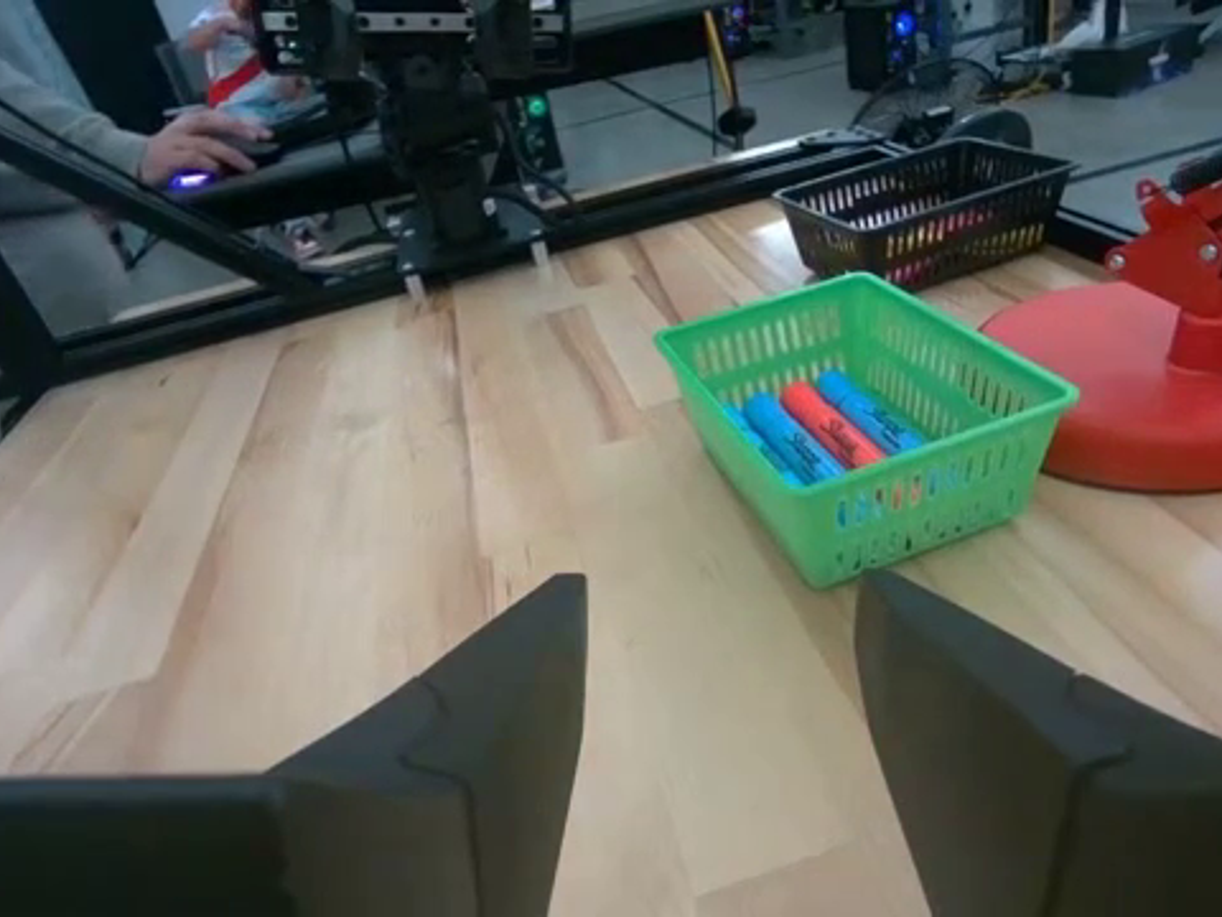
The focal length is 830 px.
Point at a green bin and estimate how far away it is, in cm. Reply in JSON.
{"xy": [976, 396], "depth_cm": 33.0}
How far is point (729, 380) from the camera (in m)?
0.40
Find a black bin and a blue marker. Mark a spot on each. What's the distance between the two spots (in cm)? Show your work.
Black bin: at (920, 217), depth ≈ 47.9 cm
Blue marker: at (772, 421), depth ≈ 37.9 cm
Gap across the image ≈ 16.1 cm
Depth gap = 47.9 − 37.9 = 10.0 cm
Distance = √(gap across the image² + depth gap²) = √(16.1² + 10.0²) = 19.0 cm
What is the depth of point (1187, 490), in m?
0.31
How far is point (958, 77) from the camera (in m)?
4.98
